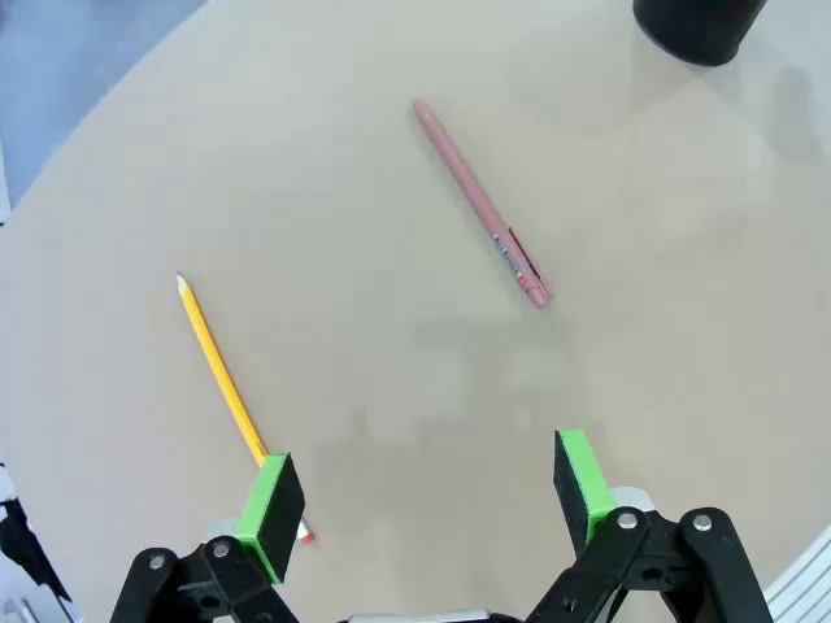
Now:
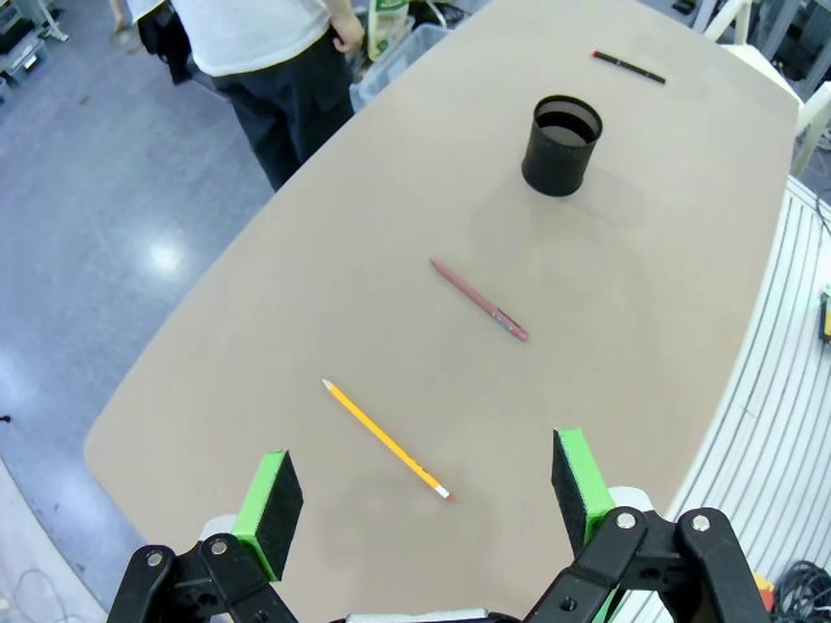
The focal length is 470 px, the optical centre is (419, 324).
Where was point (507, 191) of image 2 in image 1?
[597, 25]
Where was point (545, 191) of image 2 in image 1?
[669, 44]
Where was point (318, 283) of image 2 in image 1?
[226, 116]
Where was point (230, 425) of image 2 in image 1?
[71, 310]
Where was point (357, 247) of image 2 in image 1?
[303, 65]
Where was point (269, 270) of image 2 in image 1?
[174, 89]
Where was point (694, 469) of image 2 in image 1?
hidden
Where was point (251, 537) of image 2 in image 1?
on the gripper
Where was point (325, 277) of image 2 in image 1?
[239, 107]
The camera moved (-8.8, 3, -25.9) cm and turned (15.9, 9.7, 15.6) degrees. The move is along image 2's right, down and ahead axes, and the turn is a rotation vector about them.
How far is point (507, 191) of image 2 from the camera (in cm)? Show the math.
Match in image 1: (597, 25)
Lens distortion: too large to triangulate
Depth ≈ 56.9 cm
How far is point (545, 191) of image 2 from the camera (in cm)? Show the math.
Match in image 1: (669, 44)
Lens distortion: too large to triangulate
Depth ≈ 56.1 cm
